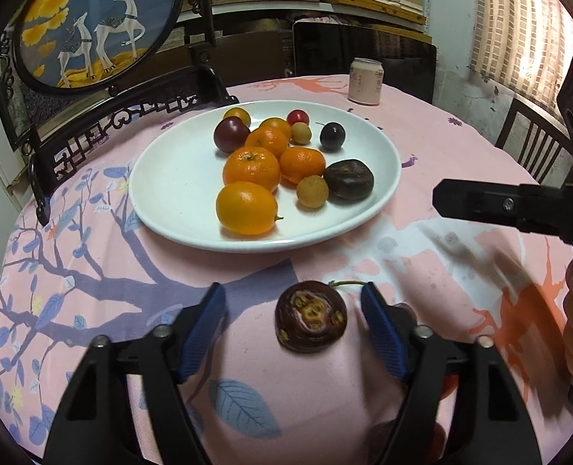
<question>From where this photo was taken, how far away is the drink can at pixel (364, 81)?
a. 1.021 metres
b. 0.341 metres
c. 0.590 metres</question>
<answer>b</answer>
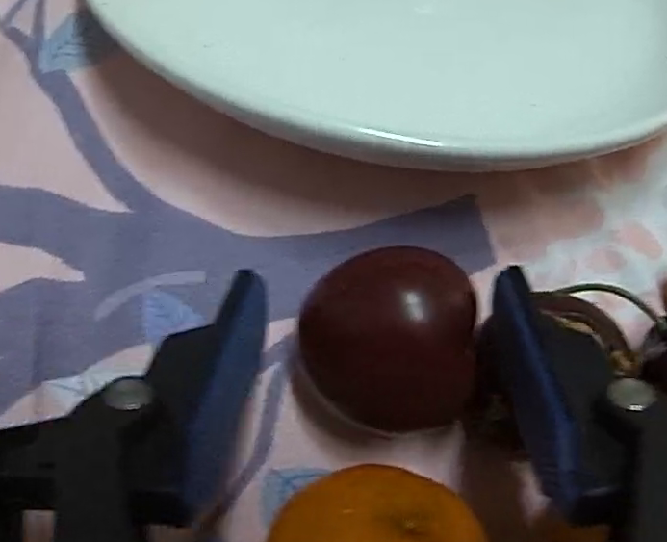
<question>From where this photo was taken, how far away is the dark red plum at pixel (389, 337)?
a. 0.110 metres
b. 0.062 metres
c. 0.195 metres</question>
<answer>a</answer>
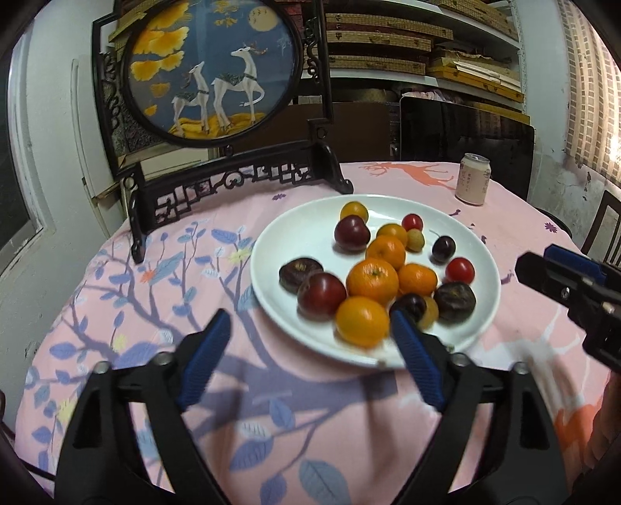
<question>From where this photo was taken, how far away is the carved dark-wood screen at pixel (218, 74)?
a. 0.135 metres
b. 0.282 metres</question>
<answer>b</answer>
